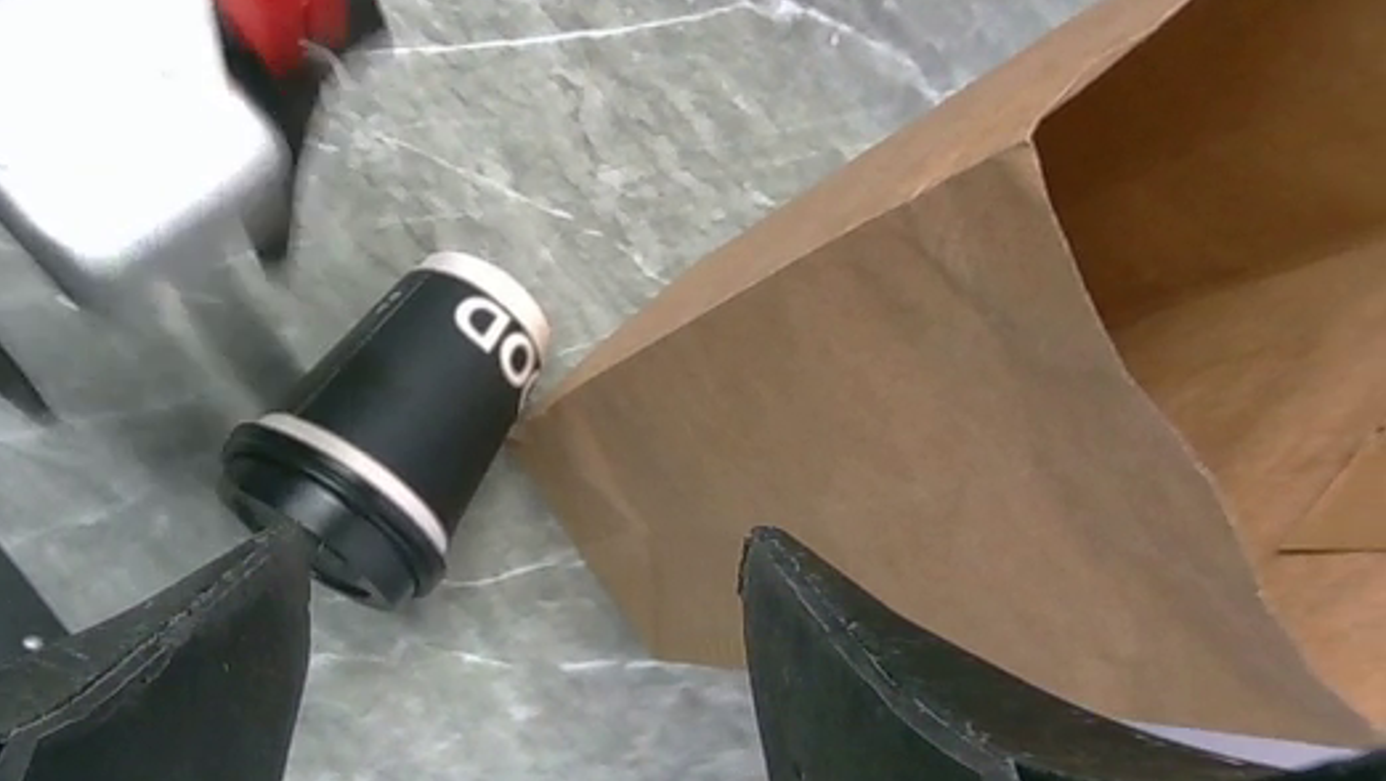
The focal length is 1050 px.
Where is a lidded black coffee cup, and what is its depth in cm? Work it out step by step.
Pixel: (388, 426)
Endpoints: (330, 351), (474, 496)
Size in the image = sqrt((474 - 330)^2 + (496 - 351)^2) = 204 px
Actual size ≈ 7.2 cm
Depth = focal length * actual size / size in the image = 1050 * 7.2 / 204 = 37.1 cm
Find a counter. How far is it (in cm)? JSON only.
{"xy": [755, 6], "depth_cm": 52.0}
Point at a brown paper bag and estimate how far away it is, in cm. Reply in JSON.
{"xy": [888, 378], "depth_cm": 21.6}
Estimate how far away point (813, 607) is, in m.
0.112
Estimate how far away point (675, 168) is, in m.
0.491
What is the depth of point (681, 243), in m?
0.487
